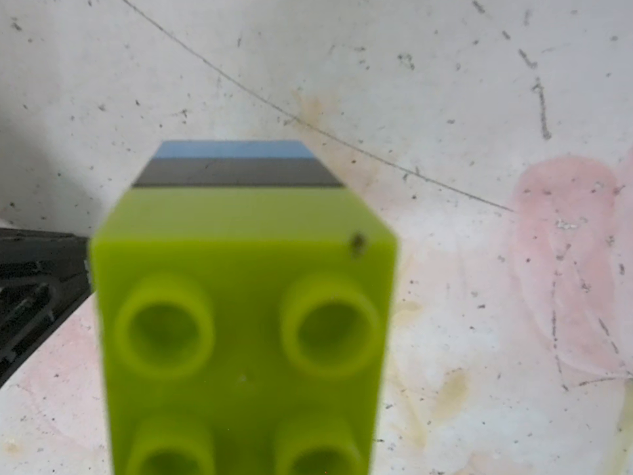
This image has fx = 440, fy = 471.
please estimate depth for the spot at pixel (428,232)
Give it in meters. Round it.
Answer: 0.16
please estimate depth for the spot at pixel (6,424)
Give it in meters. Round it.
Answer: 0.15
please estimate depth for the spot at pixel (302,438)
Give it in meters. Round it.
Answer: 0.06
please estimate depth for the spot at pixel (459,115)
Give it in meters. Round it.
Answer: 0.15
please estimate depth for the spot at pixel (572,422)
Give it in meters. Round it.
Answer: 0.21
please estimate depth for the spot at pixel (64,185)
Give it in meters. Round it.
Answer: 0.13
